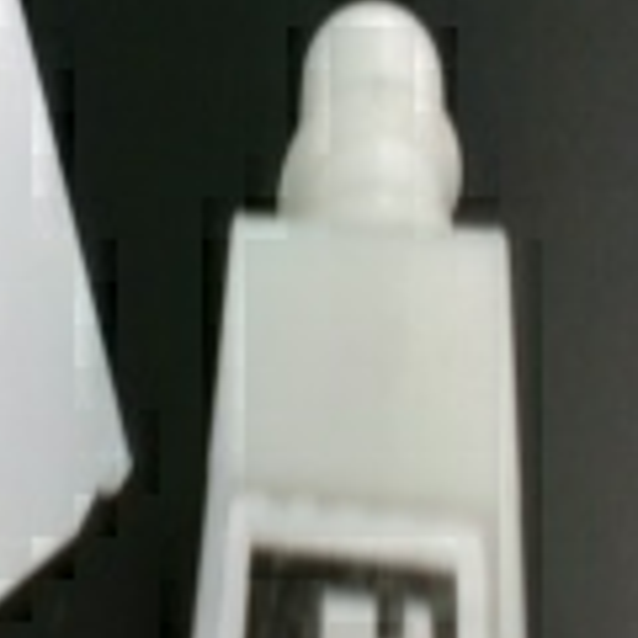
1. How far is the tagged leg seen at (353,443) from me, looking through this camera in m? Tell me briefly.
Approximately 0.086 m.
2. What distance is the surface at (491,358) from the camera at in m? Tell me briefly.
Its depth is about 0.088 m.
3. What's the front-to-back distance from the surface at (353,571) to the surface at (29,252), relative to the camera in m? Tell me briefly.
by 0.052 m
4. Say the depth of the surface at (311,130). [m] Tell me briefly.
The camera is 0.112 m from the surface at (311,130).
